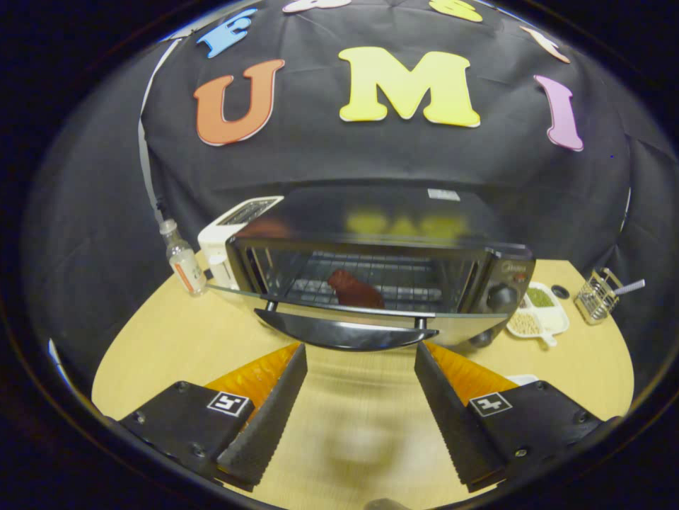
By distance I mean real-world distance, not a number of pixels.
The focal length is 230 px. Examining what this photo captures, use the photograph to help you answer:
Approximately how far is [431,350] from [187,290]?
518 mm

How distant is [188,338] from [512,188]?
33.26 inches

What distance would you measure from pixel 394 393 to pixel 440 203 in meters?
0.302

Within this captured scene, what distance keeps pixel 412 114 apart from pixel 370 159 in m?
0.176

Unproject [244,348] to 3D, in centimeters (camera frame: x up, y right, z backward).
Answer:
(-17.2, -15.9, -31.7)

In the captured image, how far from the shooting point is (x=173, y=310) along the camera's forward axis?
1.306 feet

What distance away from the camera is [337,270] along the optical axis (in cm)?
39.3

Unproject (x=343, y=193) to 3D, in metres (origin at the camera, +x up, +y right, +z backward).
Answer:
(0.117, 0.005, -0.363)

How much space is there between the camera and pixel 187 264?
409mm

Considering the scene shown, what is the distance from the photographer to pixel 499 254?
0.169 metres

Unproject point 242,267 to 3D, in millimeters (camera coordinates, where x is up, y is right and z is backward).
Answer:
(-17, -119, -260)

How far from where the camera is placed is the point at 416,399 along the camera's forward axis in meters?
0.220

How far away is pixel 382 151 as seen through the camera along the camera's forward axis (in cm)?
48.9

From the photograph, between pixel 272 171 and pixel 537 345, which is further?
pixel 272 171

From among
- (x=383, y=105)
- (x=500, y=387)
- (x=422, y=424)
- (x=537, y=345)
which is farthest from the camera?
(x=383, y=105)

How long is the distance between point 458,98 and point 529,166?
28.1cm

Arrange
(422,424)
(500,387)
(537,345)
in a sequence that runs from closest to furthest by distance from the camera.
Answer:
(500,387) → (422,424) → (537,345)

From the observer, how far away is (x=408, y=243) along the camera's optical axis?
19.2 cm

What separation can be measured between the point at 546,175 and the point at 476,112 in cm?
28.4

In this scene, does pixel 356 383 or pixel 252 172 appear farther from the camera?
pixel 252 172

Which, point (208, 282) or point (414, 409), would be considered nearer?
point (414, 409)

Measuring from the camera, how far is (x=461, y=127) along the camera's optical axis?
1.351 ft

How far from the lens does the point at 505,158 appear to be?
1.360 feet
